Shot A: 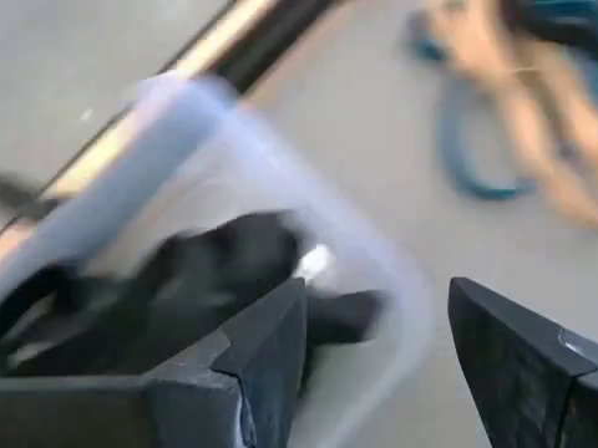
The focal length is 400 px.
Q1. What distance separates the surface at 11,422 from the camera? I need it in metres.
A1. It's roughly 0.039m from the lens.

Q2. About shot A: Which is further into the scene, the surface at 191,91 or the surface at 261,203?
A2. The surface at 261,203 sits farther back.

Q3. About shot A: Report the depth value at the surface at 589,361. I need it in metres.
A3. Approximately 0.057m.

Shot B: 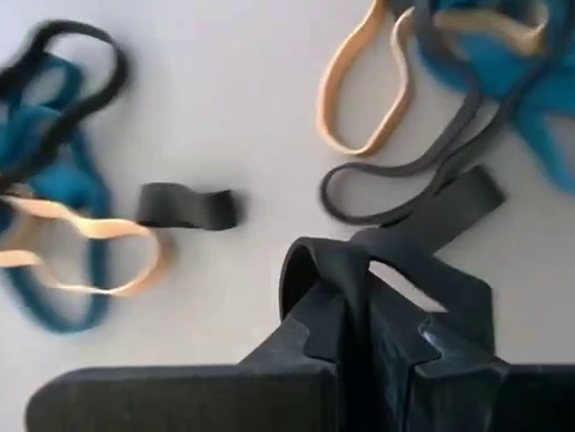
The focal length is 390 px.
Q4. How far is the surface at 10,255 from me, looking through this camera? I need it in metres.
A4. 0.243m from the camera.

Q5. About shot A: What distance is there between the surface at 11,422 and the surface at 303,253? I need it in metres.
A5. The distance is about 0.168m.

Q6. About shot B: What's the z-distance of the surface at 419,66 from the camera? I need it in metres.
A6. Roughly 0.176m from the viewpoint.

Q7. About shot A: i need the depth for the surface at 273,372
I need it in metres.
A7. Estimated at 0.074m.

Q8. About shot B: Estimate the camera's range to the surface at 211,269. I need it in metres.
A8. It's 0.218m away.

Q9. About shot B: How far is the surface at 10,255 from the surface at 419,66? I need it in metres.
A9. I'd say 0.256m.

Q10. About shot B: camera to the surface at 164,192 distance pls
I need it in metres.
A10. That's 0.203m.

